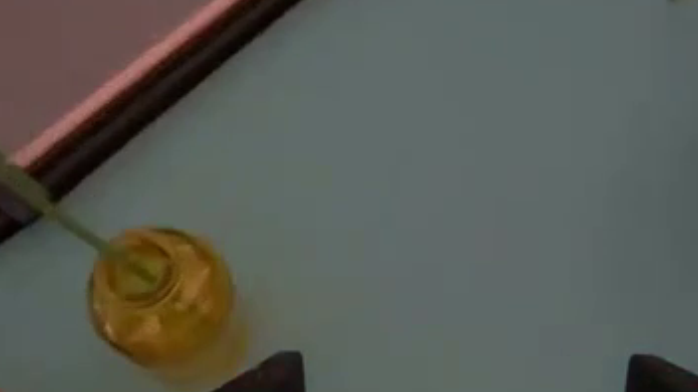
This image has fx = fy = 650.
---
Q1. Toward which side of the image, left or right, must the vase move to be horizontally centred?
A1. right

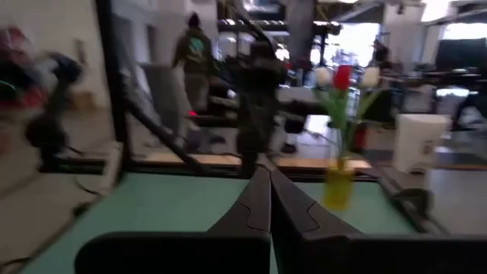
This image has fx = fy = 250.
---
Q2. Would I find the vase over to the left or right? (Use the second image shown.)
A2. right

